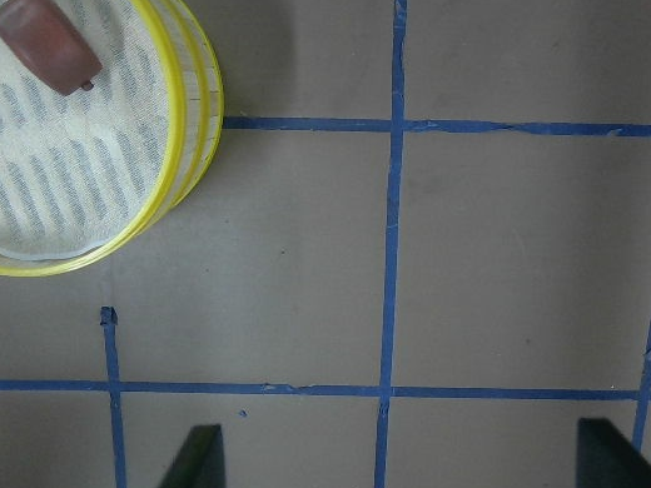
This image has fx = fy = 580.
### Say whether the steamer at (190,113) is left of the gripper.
Yes.

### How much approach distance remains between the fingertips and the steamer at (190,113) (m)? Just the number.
0.224

